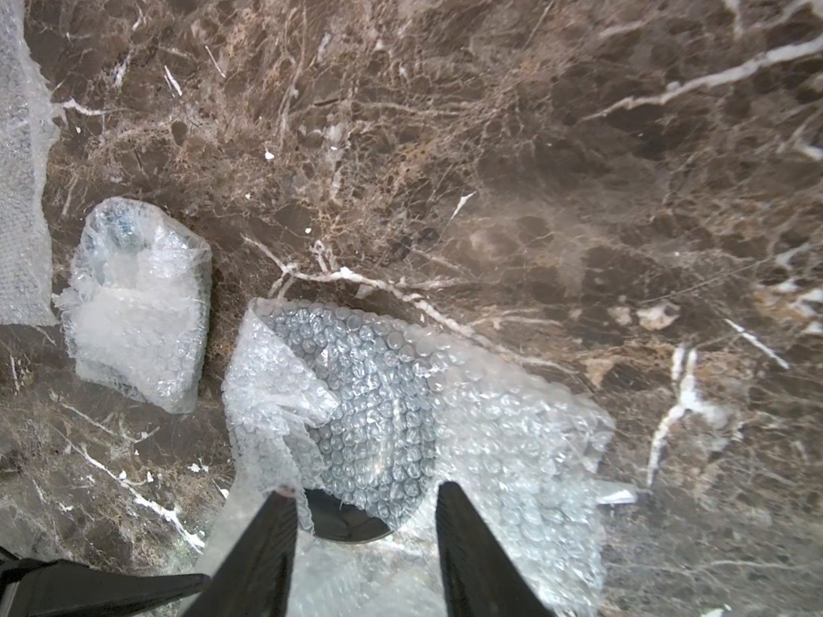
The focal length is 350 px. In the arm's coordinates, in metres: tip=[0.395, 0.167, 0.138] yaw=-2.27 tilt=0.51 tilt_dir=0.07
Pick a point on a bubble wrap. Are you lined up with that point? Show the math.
Bubble wrap: at (131, 303)
Where the gripper would land: (433, 389)
Error right in the image: about -0.222 m
Error up in the image: about 0.034 m
Image right, in the arm's axes = (cos(yaw), sin(yaw)) = (cos(-2.27), sin(-2.27)) = (-0.644, -0.765)
Image up, in the arm's axes = (-sin(yaw), cos(yaw)) = (0.765, -0.644)
Move = error right * image right + error up * image up = -0.222 * (-0.644, -0.765) + 0.034 * (0.765, -0.644) = (0.169, 0.148) m
New position = tip + move = (0.395, 0.167) + (0.169, 0.148) = (0.564, 0.315) m
Length of the move = sqrt(0.169^2 + 0.148^2) = 0.225 m
Lined up (within 0.02 m)? 0.225 >= 0.02, so no
